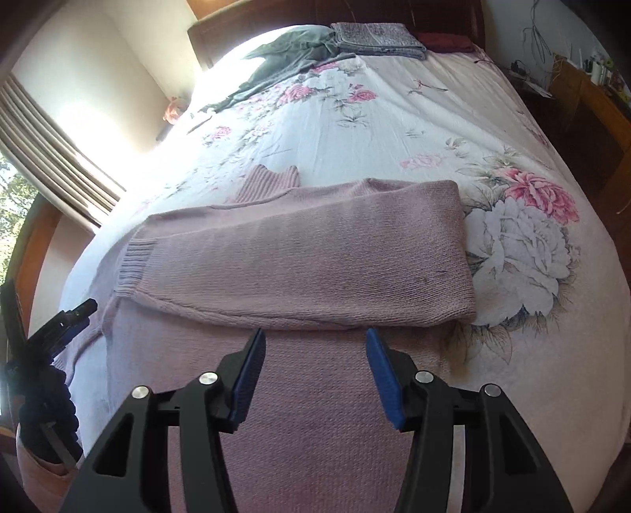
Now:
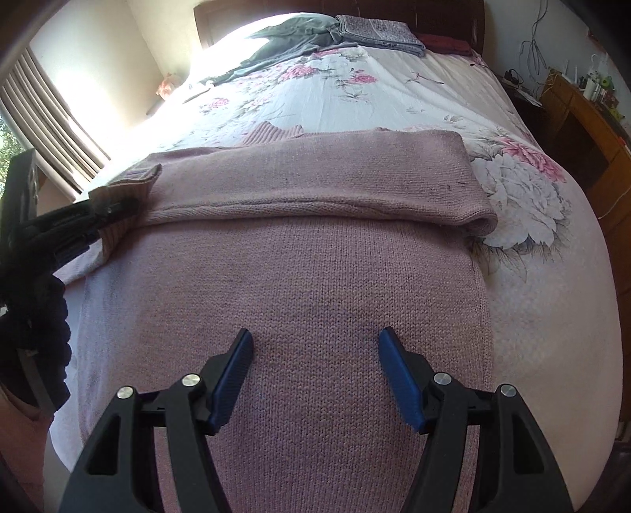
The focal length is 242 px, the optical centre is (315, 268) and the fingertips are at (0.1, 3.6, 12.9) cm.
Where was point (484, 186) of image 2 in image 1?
[479, 250]
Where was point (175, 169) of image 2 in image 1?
[167, 249]
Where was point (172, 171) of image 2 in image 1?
[164, 252]
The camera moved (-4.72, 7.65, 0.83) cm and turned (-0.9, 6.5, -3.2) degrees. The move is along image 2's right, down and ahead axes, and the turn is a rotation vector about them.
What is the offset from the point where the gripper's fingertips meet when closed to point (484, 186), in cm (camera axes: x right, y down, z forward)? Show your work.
Same point in image 1: (479, 250)
Lens distortion: too large to triangulate
Depth by eye ~ 20.7 cm
Right of the camera ~ 18.7 cm
Down from the camera ~ -9.0 cm
Offset = (right, down, depth) - fingertips = (18.7, -9.0, 20.7) - (0.1, 3.6, 12.9) = (18.6, -12.6, 7.8) cm
If I closed now, would that point be between the fingertips? no
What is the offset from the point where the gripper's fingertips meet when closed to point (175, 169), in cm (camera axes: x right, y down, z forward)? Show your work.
Same point in image 1: (167, 249)
Lens distortion: too large to triangulate
Depth by eye ~ 22.7 cm
Right of the camera ~ -16.0 cm
Down from the camera ~ -11.3 cm
Offset = (right, down, depth) - fingertips = (-16.0, -11.3, 22.7) - (0.1, 3.6, 12.9) = (-16.1, -14.9, 9.8) cm
If I closed now, would that point be between the fingertips? no
